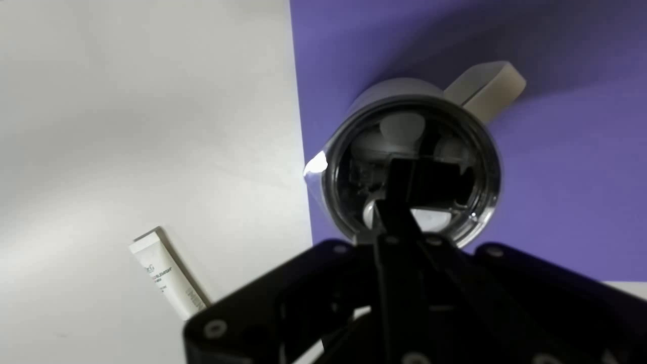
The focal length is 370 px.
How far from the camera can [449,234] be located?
0.610 feet

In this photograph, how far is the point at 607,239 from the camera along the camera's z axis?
0.884 feet

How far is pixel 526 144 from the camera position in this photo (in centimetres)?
25.5

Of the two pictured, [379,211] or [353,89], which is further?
[353,89]

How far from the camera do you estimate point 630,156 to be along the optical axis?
24.8 cm

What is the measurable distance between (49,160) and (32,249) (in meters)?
0.10

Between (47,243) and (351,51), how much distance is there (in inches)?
13.04

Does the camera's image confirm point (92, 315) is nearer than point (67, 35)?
No

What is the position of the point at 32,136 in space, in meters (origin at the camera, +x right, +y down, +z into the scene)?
(-0.247, -0.040, 0.312)

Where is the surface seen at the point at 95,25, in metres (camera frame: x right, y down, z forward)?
(-0.168, -0.116, 0.272)

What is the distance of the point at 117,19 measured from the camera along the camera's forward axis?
0.27 metres

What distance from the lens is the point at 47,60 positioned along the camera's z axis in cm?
28.7

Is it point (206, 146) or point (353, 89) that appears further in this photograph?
point (206, 146)

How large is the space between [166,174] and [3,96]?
14.7cm

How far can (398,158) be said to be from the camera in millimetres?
179

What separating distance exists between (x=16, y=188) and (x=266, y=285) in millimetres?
351

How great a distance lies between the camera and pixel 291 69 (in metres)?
0.26

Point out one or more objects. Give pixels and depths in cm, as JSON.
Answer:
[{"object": "squared handle", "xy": [493, 93], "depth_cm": 17.8}]
